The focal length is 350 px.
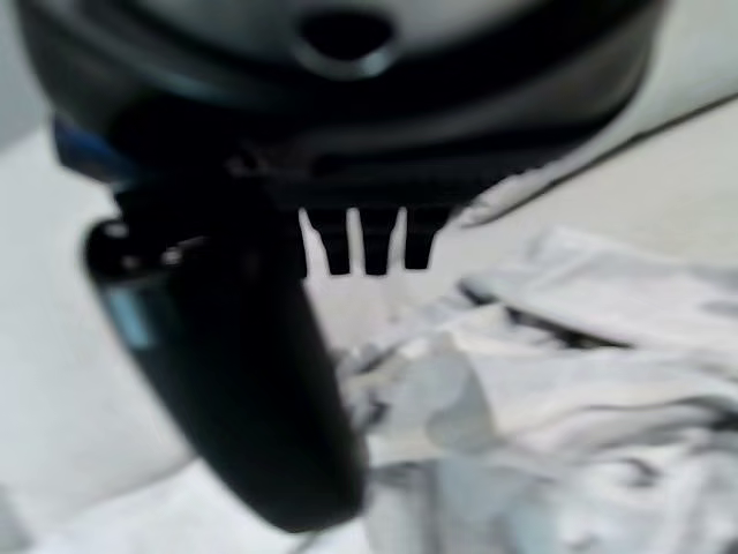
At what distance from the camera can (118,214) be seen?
7.2 centimetres

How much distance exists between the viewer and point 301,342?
91mm

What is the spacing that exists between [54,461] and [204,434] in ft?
1.07

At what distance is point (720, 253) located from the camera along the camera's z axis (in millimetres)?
280

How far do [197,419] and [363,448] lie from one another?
0.07 metres

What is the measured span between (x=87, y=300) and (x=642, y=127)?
24.68 inches

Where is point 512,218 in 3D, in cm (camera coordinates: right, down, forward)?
(17.6, -8.6, 42.5)

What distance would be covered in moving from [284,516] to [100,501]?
0.994 ft

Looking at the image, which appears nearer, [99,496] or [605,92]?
[605,92]

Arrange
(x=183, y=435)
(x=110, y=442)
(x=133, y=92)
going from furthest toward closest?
(x=110, y=442)
(x=183, y=435)
(x=133, y=92)

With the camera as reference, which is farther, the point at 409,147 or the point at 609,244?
the point at 609,244

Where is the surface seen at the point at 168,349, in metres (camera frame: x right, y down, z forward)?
(-0.042, 0.013, 0.074)

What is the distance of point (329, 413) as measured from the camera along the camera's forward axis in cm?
10.3

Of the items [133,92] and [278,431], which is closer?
[133,92]

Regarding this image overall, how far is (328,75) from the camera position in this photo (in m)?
0.05

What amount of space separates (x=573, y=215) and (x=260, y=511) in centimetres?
40.4

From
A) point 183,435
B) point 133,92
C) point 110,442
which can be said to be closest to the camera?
point 133,92

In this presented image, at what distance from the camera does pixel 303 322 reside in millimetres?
91

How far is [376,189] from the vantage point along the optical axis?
7.3 centimetres

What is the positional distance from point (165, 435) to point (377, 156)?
1.097 ft

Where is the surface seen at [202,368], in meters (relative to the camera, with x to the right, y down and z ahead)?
(-0.037, 0.018, 0.077)

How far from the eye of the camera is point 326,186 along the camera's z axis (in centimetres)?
7.0

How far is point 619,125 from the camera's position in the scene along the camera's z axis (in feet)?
1.40
